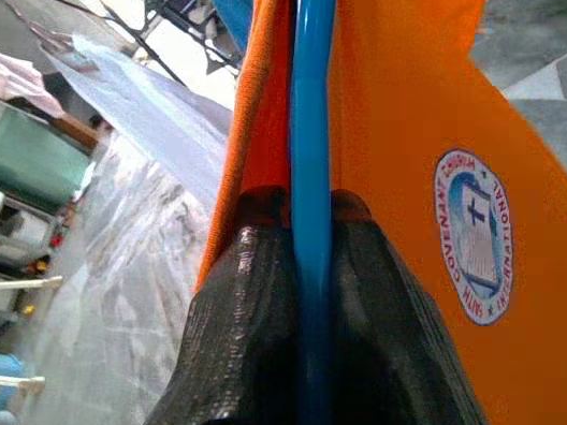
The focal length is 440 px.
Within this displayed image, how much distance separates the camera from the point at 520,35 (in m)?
0.967

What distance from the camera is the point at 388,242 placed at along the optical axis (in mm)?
73

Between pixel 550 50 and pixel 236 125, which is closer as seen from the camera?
pixel 236 125

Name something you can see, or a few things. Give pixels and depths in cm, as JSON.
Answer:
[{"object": "round blue-and-white badge", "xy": [475, 236], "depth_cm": 17.1}]

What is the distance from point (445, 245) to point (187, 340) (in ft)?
0.401

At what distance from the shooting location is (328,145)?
0.079m

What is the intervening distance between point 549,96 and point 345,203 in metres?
0.983

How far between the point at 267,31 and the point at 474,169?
4.77 inches

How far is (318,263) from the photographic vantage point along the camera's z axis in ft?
0.228

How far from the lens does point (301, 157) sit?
7.6cm

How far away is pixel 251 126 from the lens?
8.4 cm

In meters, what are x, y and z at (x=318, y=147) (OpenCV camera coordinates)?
(0.006, -0.012, 0.077)

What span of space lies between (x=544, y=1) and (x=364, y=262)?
45.61 inches

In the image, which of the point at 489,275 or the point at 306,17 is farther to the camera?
the point at 489,275

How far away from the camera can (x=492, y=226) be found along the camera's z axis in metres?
0.177

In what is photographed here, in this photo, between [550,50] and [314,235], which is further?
[550,50]

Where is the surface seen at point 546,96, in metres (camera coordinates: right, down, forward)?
(0.528, -0.235, 0.885)

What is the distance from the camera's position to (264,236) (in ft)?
0.235
